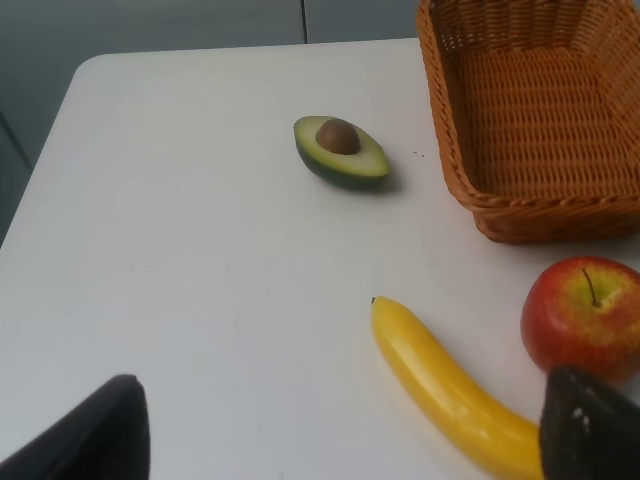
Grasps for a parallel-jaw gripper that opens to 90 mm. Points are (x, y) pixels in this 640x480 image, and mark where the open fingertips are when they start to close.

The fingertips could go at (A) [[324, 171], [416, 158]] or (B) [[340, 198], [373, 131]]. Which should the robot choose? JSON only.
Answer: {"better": "B", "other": "finger_hits_object"}

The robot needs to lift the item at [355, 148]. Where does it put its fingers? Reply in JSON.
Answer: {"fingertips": [[344, 199], [369, 129]]}

